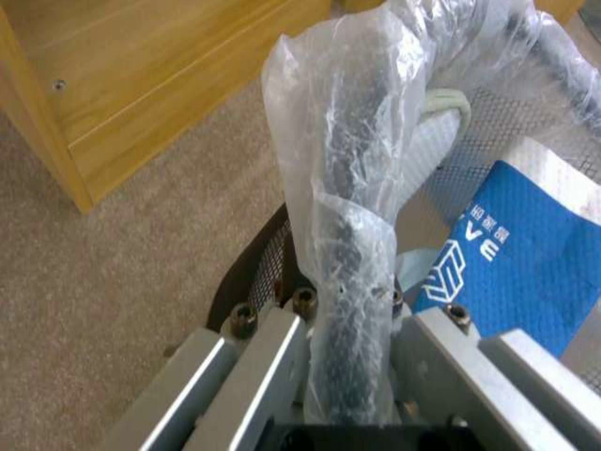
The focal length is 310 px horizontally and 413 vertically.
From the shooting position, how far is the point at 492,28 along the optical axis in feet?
0.427

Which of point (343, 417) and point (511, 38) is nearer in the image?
point (343, 417)

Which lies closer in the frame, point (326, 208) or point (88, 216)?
point (326, 208)

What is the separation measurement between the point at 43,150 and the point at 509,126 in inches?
18.22

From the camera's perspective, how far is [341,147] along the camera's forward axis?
0.099 meters

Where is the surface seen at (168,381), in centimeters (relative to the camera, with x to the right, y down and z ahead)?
(-3.2, 2.9, 7.5)

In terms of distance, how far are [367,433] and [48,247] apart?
462mm

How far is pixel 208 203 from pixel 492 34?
0.403m

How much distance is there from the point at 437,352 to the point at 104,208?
0.460 metres

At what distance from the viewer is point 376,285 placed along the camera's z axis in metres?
0.094

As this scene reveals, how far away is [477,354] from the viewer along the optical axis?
7.7 centimetres

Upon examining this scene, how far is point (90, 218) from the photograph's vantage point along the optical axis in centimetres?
40.9

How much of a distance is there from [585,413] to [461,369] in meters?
0.023

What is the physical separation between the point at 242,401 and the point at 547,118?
17.8 centimetres

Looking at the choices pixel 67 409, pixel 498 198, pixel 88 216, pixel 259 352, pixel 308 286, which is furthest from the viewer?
pixel 88 216

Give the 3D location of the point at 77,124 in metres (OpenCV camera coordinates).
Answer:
(-0.255, -0.088, 0.346)

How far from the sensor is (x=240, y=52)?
1.681 feet

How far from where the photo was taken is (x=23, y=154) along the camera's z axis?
42.5cm

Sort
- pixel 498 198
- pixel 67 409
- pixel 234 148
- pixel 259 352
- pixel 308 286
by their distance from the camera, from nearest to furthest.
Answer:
pixel 259 352, pixel 308 286, pixel 498 198, pixel 67 409, pixel 234 148

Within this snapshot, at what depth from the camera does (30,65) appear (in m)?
0.272

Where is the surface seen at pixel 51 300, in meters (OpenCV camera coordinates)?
(-0.299, 0.066, 0.361)

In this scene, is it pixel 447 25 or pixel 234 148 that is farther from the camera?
pixel 234 148

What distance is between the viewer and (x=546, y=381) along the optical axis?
0.233ft
